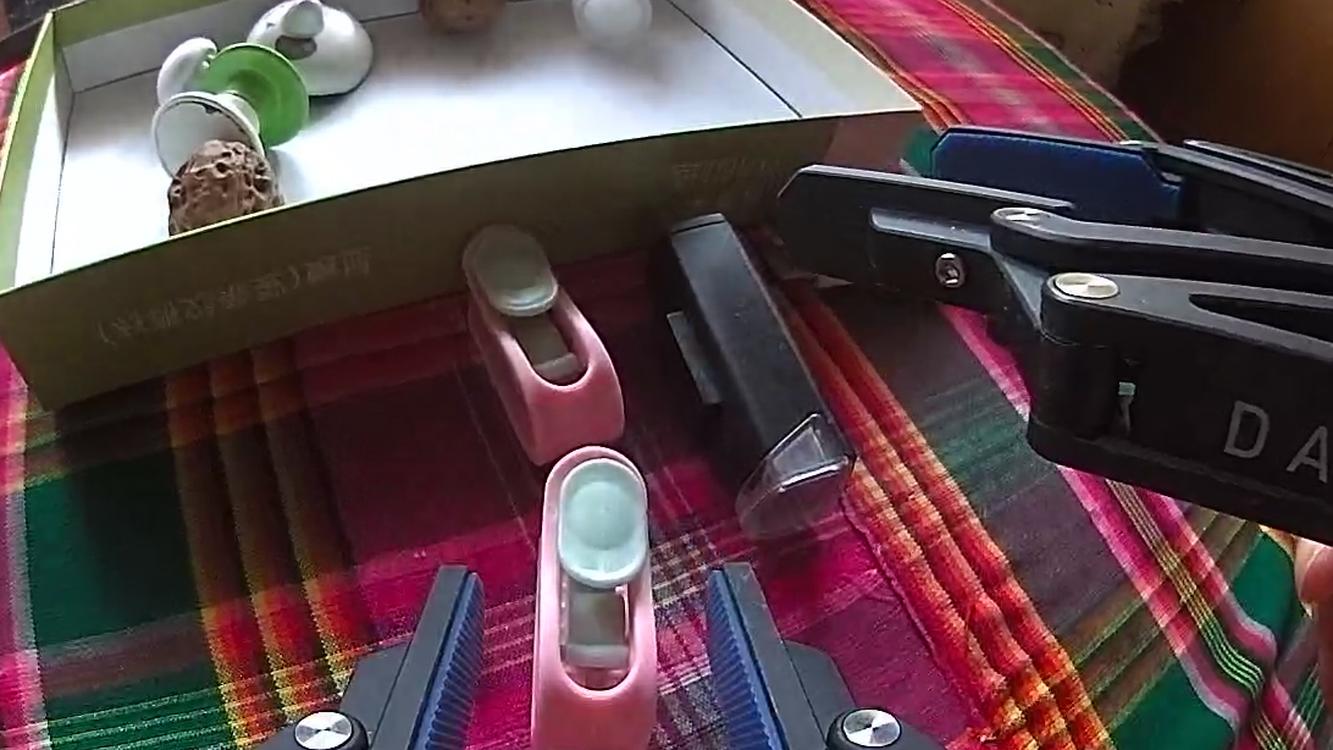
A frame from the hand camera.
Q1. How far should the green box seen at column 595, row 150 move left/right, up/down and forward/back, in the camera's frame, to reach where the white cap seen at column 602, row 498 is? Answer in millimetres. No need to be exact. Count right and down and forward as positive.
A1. [1, 68, -33]

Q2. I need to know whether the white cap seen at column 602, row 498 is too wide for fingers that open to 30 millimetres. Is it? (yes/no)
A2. No

